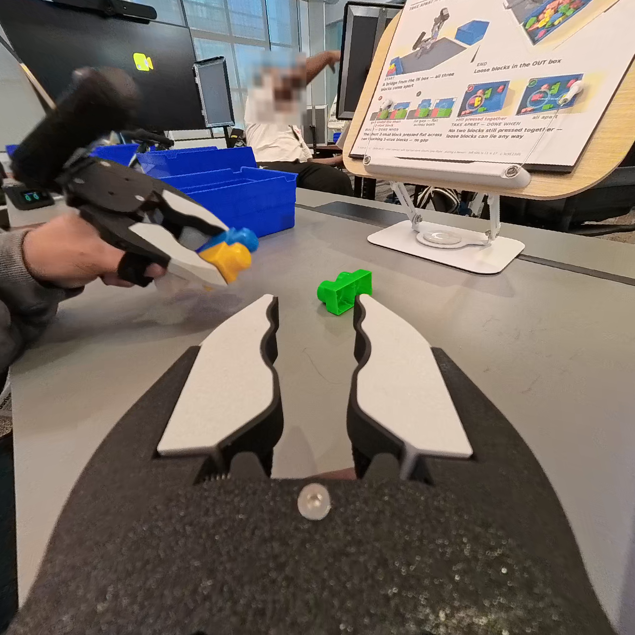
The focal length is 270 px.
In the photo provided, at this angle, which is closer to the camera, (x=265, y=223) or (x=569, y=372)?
(x=569, y=372)

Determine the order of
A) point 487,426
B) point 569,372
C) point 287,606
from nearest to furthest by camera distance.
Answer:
point 287,606 < point 487,426 < point 569,372

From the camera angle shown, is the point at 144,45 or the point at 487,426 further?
the point at 144,45

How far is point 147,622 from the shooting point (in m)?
0.037

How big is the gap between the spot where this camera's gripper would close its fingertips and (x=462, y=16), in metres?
0.452

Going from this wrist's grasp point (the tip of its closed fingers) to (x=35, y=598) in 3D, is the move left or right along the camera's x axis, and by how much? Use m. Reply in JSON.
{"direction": "left", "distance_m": 0.043}

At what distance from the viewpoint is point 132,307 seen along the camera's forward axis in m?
0.338

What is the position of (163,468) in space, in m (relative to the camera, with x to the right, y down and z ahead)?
(-0.033, 0.033, 0.058)

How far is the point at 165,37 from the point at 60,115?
4378mm

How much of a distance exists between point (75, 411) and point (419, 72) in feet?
1.811

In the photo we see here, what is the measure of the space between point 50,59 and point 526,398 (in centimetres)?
429.8

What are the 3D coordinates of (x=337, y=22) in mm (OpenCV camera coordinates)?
(363, -5343, 4828)

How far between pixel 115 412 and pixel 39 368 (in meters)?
0.116

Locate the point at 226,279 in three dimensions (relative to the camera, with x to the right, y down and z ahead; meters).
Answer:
(-0.094, -0.039, 0.275)

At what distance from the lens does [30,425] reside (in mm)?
205

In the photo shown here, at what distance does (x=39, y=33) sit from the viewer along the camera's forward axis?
239.3 centimetres

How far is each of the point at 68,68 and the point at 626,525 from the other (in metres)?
4.365

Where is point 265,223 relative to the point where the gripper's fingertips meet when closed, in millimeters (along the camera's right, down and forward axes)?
(-102, -175, 377)

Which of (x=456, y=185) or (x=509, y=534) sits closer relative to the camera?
(x=509, y=534)

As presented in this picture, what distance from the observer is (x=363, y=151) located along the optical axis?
0.413 meters

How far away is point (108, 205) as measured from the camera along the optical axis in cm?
22.2

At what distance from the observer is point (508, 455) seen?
0.199 feet

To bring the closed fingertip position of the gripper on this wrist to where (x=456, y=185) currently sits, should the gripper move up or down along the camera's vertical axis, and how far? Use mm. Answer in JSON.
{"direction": "up", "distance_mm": 157}

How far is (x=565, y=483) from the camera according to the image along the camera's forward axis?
0.160 metres

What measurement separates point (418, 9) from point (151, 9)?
4071 mm

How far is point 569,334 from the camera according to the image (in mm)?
266

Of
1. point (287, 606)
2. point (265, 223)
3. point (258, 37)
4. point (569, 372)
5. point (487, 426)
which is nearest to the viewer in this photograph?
point (287, 606)
